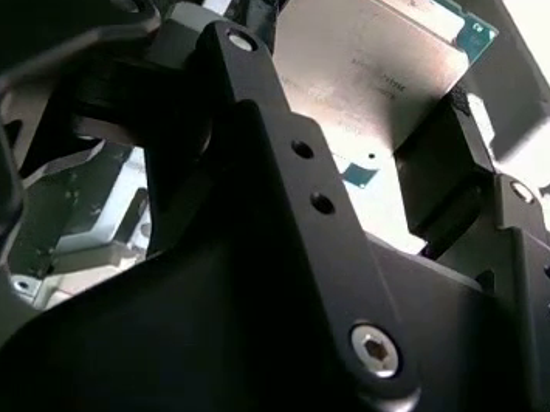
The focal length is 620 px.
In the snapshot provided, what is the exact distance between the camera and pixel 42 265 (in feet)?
0.934

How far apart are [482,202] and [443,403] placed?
6.0 centimetres

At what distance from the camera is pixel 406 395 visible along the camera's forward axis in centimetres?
6.5

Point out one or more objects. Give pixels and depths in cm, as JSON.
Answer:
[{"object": "cpu", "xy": [377, 65], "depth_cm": 14.0}]

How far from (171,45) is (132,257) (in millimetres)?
183

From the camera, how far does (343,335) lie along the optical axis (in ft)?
0.218

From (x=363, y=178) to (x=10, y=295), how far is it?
0.108 metres

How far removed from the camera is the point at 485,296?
0.098 m

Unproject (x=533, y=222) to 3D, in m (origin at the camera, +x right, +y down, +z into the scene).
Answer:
(0.051, 0.003, 0.118)

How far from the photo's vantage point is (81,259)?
0.281 metres

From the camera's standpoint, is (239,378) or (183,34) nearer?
(239,378)

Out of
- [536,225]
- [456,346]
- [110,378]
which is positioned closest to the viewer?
[110,378]

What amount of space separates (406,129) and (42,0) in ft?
0.293

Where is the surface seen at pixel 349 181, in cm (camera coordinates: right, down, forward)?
(2.0, -0.6, 16.4)

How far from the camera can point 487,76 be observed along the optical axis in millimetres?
302

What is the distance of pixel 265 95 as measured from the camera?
0.334 ft

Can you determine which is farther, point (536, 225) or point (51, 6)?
point (536, 225)

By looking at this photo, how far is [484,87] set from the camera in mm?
300
